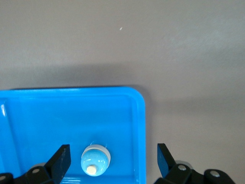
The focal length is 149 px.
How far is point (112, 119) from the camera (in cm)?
30.9
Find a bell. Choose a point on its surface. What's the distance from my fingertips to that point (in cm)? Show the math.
Where the fingertips would meet: pixel (113, 146), depth: about 16.4 cm
Bell: pixel (94, 161), depth: about 29.7 cm
Ahead = object depth - fingertip depth = 29.7 - 16.4 = 13.3 cm
Right of the fingertips: about -4.6 cm
Down from the fingertips: about 7.9 cm
Distance = sqrt(ahead^2 + right^2 + down^2) = sqrt(13.3^2 + (-4.6)^2 + 7.9^2) = 16.1 cm
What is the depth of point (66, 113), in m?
0.316
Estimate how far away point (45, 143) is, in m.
0.339
